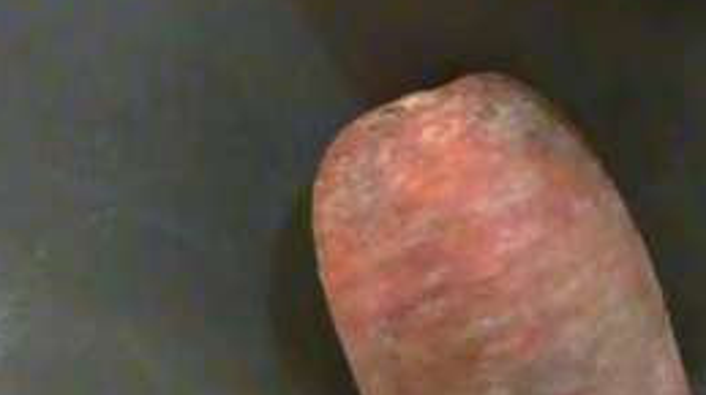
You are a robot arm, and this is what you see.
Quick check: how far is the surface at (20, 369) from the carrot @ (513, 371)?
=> The segment joining the surface at (20, 369) and the carrot @ (513, 371) has a length of 49 mm.
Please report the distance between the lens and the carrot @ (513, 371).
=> The depth at the carrot @ (513, 371) is 78 mm.
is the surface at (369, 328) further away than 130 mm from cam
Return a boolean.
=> False
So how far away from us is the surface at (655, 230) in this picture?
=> Along the camera's viewing axis, the surface at (655, 230) is 94 mm out.
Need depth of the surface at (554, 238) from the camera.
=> Relative to the camera, the surface at (554, 238) sits at a depth of 77 mm.
